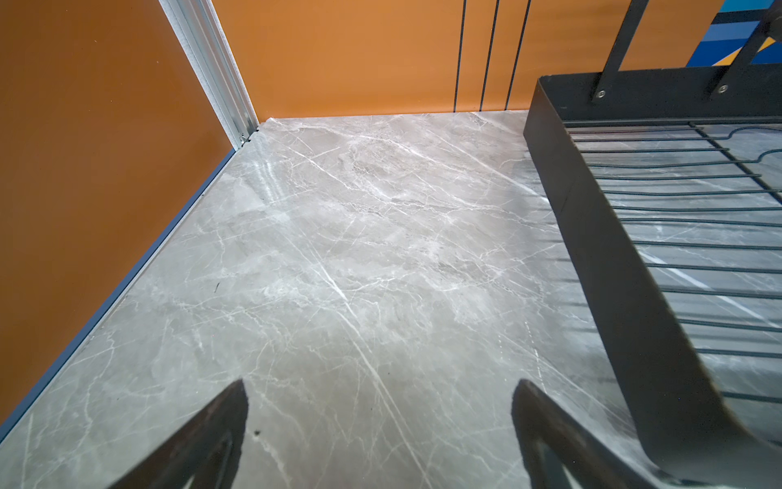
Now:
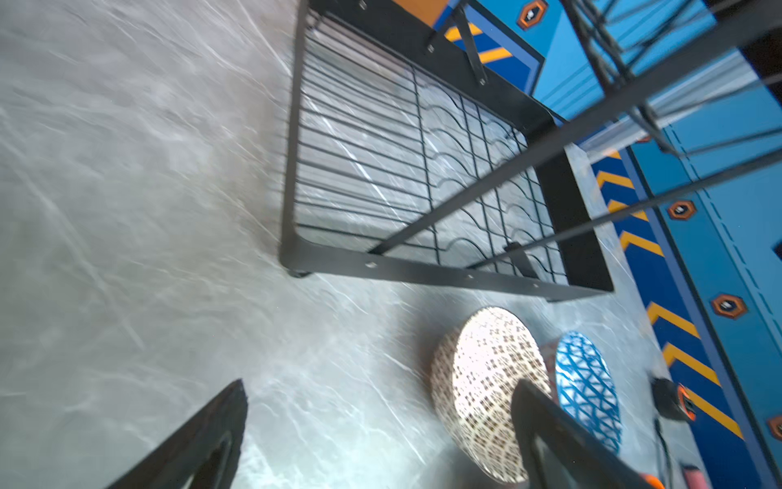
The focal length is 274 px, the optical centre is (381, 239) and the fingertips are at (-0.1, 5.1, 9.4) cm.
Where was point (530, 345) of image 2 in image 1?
out of view
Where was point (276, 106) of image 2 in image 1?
[532, 229]
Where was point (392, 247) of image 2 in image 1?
out of view
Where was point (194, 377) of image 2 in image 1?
out of view
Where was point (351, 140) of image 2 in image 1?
[642, 238]
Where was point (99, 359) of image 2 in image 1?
out of view
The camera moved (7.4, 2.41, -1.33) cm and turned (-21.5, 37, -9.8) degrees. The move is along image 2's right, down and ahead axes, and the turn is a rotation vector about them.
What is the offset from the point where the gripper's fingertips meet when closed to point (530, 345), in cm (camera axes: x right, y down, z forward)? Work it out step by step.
Same point in image 1: out of view, so can't triangulate
Depth by eye ≈ 24.9 cm
Right of the camera ≈ 13.6 cm
Down from the camera ≈ 9.0 cm
Offset = (right, down, depth) - fingertips = (13.6, 9.0, 24.9) - (-0.1, 5.1, 9.4) = (13.7, 3.9, 15.5) cm
Between the fingers? no
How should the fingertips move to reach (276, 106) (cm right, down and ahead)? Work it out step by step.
Same point in image 1: (532, 229)
Lens distortion: small
Without the rotation = (532, 229) rotated by (21.5, -37, 9.8) degrees = (353, 135)
Parallax in x = 353 - 276 = 77 px
Pixels from centre = 353 - 381 = -28 px
Depth = (focal length × move right - pixels from centre × move ahead) / parallax = (274 × 7.4 - (-28) × (-1.33)) / 77 = (2027.6 - 37.24) / 77 = 1990.36 / 77 = 25.8 cm
Right of the camera ≈ -9.8 cm
Down from the camera ≈ -11.7 cm
Offset = (right, down, depth) - fingertips = (-9.8, -11.7, 25.8) - (-0.1, 5.1, 9.4) = (-9.7, -16.8, 16.4) cm
Between the fingers? no
